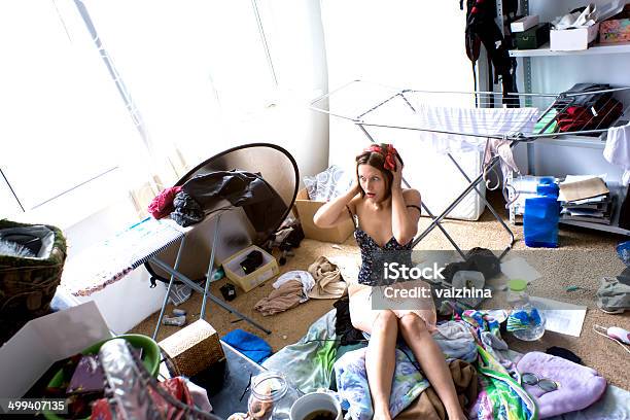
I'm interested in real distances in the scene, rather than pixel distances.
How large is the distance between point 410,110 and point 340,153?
2.08 ft

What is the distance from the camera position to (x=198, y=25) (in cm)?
261

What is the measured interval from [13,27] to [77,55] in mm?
260

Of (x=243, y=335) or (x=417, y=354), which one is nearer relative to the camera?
(x=417, y=354)

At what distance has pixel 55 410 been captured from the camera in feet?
2.50

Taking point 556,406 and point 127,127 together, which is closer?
point 556,406

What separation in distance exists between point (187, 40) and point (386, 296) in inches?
65.8

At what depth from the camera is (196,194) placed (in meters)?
2.03

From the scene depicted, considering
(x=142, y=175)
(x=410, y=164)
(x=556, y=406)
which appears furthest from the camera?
(x=410, y=164)

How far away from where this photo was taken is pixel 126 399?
43 cm

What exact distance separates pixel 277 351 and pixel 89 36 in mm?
1677

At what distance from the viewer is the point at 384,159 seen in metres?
1.85

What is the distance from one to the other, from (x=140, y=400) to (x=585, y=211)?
2612mm

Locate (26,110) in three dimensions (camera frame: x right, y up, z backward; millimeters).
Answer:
(-1287, 443, -2176)

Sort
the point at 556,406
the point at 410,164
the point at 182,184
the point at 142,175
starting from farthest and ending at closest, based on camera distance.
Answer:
the point at 410,164 → the point at 142,175 → the point at 182,184 → the point at 556,406

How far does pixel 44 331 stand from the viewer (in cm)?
85

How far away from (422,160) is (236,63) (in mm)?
1278

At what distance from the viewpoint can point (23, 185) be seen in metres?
2.18

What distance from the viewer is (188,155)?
2.68m

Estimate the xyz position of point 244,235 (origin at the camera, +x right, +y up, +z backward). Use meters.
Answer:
(-0.38, -0.13, -2.61)

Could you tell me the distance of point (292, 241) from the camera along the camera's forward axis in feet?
10.1

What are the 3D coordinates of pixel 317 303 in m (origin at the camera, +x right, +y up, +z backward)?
(0.01, -0.49, -2.56)

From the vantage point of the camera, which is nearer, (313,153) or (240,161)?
(240,161)
